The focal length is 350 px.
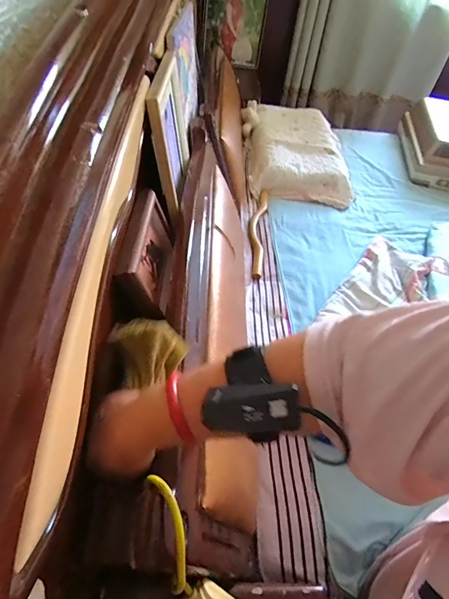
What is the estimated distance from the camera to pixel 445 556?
222 millimetres

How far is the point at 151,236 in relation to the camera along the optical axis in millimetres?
600

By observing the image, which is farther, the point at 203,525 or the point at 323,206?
the point at 323,206

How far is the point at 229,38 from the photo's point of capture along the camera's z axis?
1697mm

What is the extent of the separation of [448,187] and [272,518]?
138.7cm

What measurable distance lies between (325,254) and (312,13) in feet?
3.709

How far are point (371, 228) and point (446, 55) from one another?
95.8cm

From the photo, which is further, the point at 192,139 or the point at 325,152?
the point at 325,152

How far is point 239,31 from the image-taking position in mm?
1653

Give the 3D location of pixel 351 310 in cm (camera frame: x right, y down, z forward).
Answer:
(32.4, 2.8, 89.8)

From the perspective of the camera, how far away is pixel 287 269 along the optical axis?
101.6cm

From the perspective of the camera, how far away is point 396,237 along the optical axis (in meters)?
1.191

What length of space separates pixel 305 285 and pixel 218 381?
737 millimetres

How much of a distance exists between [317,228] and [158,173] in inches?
28.04

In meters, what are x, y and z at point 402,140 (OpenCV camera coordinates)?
(0.825, -0.737, 1.633)

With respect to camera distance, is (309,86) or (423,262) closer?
(423,262)

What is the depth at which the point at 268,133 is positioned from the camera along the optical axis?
1.383m

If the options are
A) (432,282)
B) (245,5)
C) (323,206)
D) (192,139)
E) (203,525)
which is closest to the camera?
(203,525)

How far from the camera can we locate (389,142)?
159.7 centimetres

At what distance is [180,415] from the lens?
0.997ft

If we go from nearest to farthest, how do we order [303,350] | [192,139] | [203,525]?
[303,350]
[203,525]
[192,139]

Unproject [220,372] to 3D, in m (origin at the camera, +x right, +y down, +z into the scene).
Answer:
(-0.003, 0.062, 0.299)

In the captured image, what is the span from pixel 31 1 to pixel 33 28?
0.021 metres
